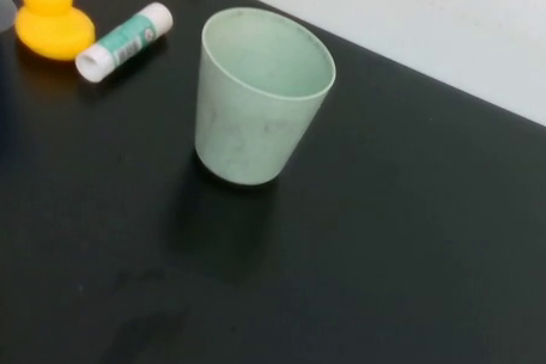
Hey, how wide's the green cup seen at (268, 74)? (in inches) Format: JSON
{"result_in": 2.8}
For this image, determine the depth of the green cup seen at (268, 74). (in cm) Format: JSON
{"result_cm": 46.1}
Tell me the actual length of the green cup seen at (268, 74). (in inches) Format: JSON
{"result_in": 4.1}
